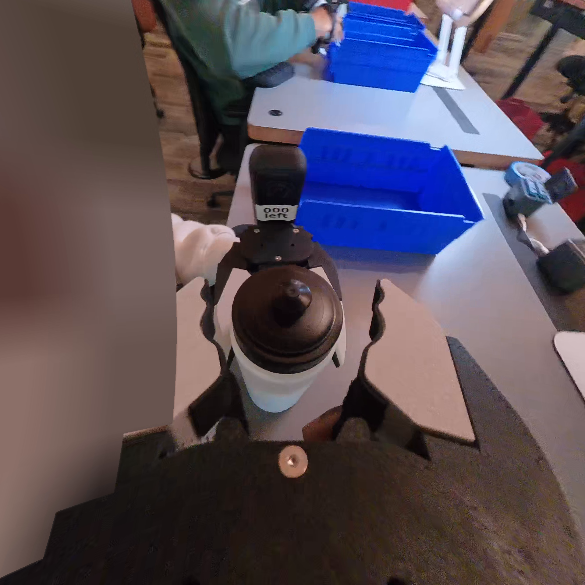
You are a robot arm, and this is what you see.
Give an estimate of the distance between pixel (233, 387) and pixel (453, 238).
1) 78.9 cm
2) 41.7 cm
2
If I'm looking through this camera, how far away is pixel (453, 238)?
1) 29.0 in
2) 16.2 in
2
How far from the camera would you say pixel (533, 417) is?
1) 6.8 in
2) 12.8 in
2
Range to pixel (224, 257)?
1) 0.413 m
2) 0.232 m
2
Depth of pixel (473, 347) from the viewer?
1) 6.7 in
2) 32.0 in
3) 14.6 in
3
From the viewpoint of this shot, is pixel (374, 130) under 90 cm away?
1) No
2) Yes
2
